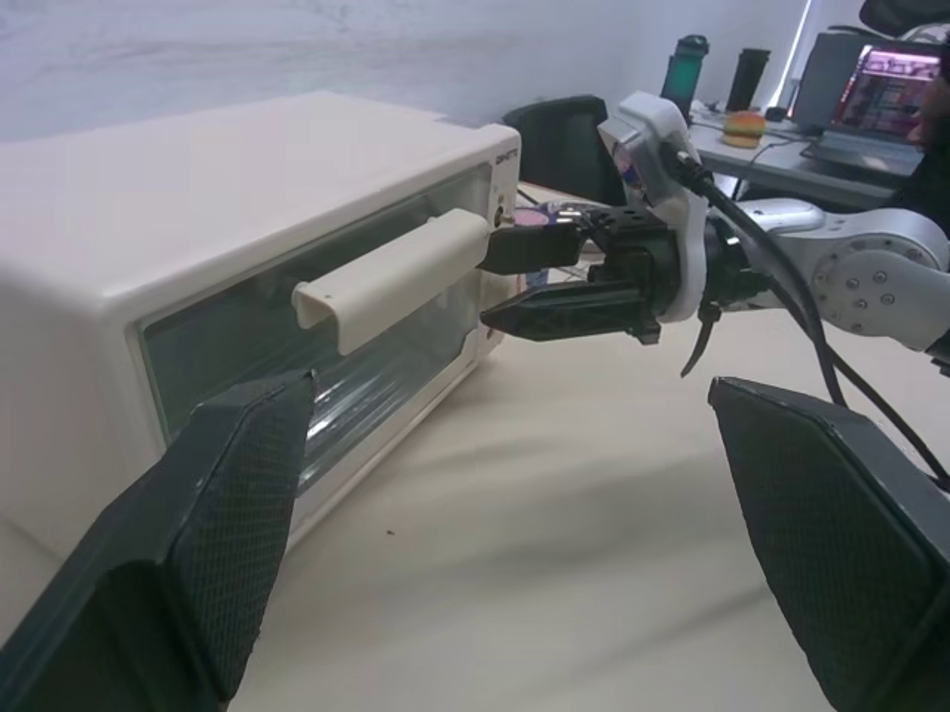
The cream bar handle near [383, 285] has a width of 1.3 in.
